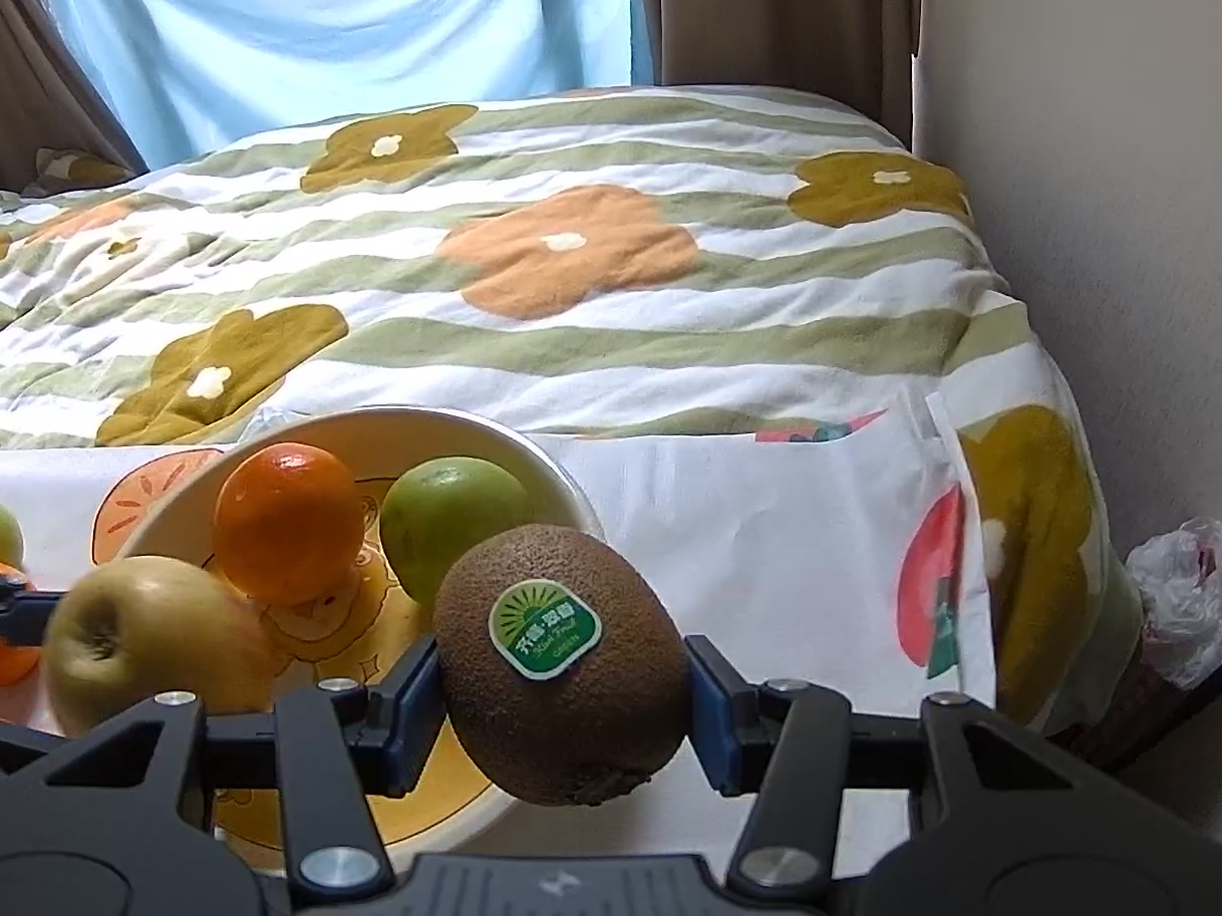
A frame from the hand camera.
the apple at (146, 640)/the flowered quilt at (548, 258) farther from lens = The flowered quilt.
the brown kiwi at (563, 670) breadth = 41 millimeters.
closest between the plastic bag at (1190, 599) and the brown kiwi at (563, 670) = The brown kiwi.
